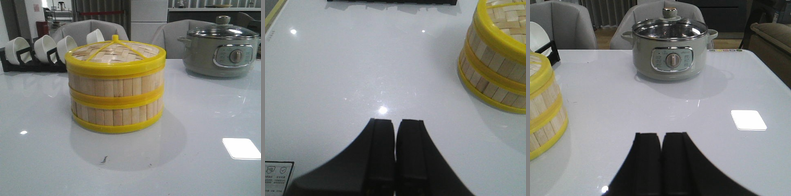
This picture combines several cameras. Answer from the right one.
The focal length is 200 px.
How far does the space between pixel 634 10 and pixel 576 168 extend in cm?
80.1

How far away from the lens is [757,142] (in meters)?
0.419

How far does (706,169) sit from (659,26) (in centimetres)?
60.8

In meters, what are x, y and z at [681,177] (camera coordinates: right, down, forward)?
(0.009, 0.034, 0.082)

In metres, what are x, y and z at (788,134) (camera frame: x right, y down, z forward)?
(0.281, 0.090, 0.438)

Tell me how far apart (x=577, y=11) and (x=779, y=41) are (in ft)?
3.901

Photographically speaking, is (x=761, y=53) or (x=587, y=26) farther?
(x=761, y=53)

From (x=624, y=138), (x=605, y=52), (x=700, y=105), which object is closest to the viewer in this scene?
(x=624, y=138)

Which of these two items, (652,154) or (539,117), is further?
(539,117)

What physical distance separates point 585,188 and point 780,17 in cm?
178.7

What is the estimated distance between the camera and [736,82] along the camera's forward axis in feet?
2.075

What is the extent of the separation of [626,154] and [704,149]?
0.154m

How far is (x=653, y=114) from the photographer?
49.1cm

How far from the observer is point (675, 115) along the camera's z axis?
0.487m

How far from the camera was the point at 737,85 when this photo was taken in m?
0.618

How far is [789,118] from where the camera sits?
19.05 inches

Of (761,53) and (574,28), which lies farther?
(761,53)

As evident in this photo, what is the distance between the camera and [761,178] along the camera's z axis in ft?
1.143

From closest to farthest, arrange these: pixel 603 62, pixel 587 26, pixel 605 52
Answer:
pixel 603 62
pixel 605 52
pixel 587 26

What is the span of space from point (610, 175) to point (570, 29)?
2.691 ft

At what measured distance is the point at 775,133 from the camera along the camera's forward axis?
443 millimetres

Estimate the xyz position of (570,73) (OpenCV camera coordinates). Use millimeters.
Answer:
(-300, -66, 686)

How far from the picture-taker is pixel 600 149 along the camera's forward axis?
403 mm
